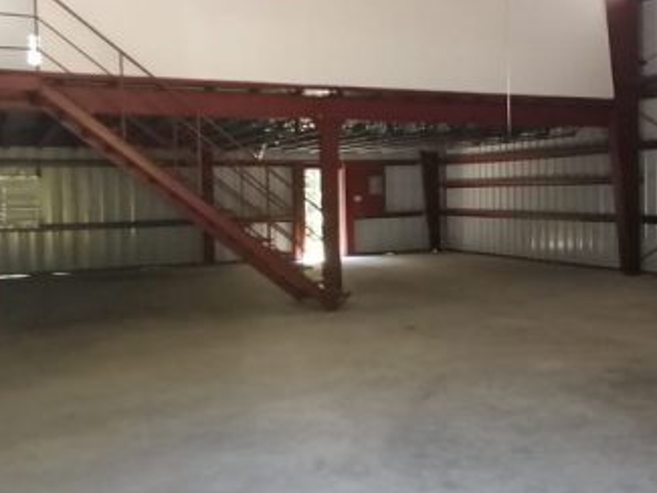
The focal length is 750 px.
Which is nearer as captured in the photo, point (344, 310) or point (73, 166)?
point (344, 310)

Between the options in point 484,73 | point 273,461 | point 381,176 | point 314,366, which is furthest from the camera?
point 381,176

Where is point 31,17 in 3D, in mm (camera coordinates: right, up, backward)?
(-3420, 2740, -9350)

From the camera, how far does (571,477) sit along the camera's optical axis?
4226mm

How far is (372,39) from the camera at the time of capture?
10575 millimetres

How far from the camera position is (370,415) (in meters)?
5.67

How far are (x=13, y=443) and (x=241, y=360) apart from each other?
8.37 ft

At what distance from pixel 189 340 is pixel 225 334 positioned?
463mm

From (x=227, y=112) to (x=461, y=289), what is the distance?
486 centimetres

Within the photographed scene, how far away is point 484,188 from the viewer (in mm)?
18418

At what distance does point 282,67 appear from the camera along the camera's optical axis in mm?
10197

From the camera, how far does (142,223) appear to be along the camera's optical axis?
1692cm

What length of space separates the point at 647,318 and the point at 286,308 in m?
4.93

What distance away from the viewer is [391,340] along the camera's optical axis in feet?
27.5

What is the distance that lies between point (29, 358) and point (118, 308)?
320 centimetres

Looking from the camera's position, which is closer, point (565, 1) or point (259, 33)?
point (259, 33)

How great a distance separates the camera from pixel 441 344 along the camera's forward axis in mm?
8068

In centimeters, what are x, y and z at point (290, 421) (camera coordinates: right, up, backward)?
(-23, -125, -562)

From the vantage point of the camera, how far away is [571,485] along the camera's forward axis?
4.11 m

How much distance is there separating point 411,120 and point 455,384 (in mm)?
5579

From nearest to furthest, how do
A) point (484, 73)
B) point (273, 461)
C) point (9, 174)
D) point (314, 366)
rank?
point (273, 461)
point (314, 366)
point (484, 73)
point (9, 174)

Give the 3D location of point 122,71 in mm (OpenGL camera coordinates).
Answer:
(-2455, 2179, -9603)

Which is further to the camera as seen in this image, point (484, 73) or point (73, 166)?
point (73, 166)
